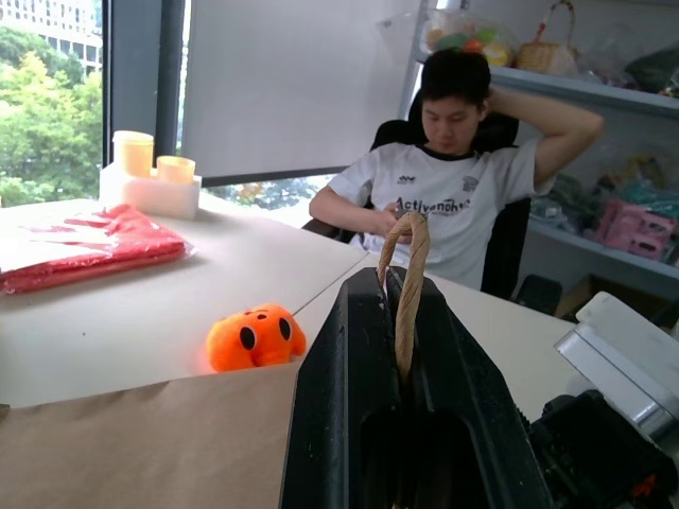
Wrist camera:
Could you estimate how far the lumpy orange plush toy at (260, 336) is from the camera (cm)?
I'd say 37.1 centimeters.
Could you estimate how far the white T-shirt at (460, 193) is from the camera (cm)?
I'd say 103.0 centimeters.
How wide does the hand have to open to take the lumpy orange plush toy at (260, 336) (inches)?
About 2.1 inches.
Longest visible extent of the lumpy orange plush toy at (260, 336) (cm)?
Maybe 8.5 centimeters.
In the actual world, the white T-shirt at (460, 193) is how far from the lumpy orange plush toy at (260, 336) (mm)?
Roughly 788 millimeters.
